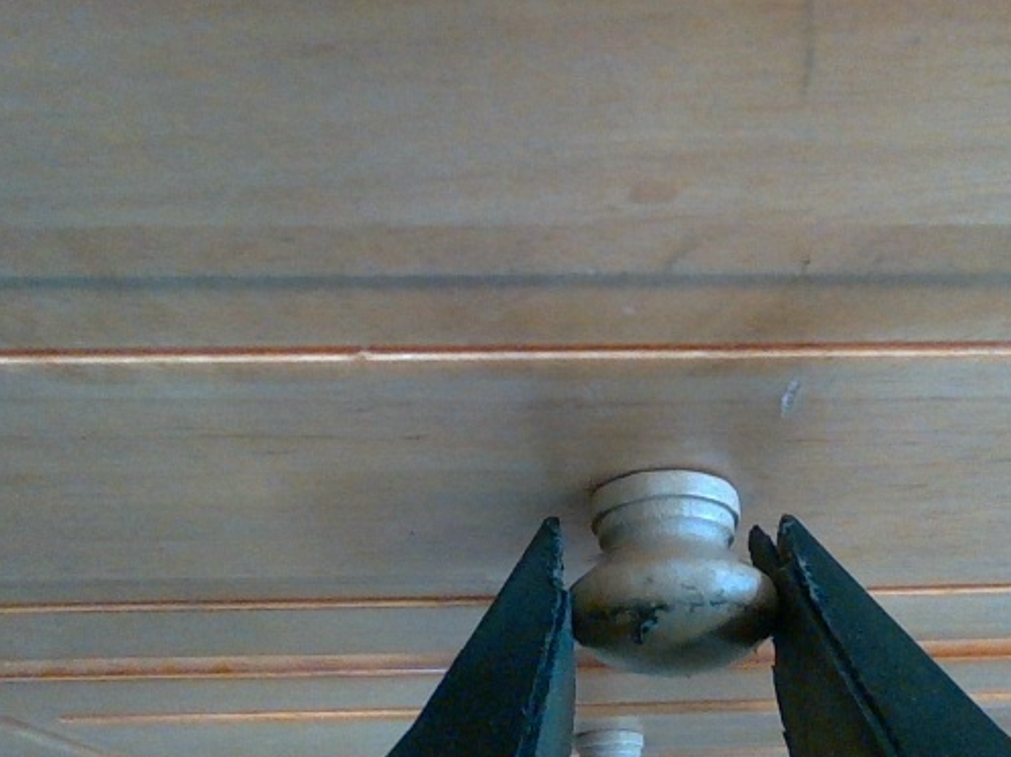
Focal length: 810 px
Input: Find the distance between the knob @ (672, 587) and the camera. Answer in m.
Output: Approx. 0.084 meters.
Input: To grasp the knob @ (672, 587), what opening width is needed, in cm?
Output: Approx. 1.9 centimeters.
